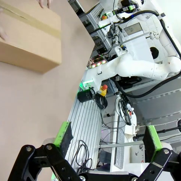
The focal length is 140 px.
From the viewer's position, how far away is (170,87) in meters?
2.89

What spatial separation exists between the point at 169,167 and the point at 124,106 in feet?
4.19

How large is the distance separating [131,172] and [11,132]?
3.448 feet

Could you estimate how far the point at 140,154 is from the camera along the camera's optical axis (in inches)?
46.54

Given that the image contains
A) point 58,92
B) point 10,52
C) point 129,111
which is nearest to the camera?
point 10,52

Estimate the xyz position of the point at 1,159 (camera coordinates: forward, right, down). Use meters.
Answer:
(0.296, -0.257, 0.192)

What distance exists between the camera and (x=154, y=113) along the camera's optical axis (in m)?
2.78

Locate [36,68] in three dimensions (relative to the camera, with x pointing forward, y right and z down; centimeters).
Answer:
(48.4, -20.4, -8.1)

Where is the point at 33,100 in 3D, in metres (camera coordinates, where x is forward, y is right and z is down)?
(0.464, -0.205, 0.035)

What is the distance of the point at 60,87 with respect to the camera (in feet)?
1.99

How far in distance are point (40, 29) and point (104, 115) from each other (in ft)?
3.39

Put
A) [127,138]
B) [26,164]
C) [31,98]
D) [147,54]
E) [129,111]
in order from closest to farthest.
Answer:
[26,164]
[31,98]
[127,138]
[129,111]
[147,54]

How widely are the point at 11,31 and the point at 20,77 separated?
171 millimetres

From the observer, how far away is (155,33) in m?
2.73

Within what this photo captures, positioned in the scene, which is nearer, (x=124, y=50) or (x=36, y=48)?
(x=36, y=48)

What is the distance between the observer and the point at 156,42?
283.6cm

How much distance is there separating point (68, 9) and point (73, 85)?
57.2 centimetres

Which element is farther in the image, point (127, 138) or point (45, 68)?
point (127, 138)

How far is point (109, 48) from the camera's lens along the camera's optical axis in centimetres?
193.7

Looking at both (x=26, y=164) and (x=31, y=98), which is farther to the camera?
(x=31, y=98)

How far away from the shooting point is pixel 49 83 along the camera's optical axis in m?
0.56

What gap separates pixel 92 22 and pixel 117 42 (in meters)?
0.62

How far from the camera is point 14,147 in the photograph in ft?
1.13
